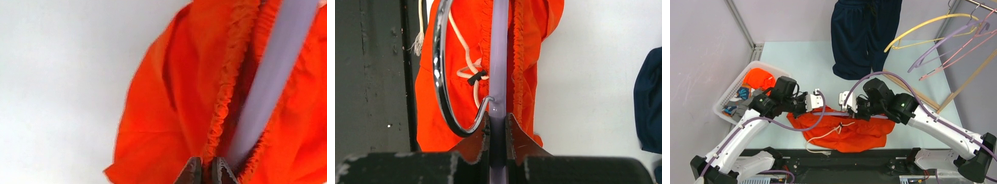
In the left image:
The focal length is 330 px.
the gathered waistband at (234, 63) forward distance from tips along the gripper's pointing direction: 1.3 in
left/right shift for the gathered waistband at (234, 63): right: 0.5 in
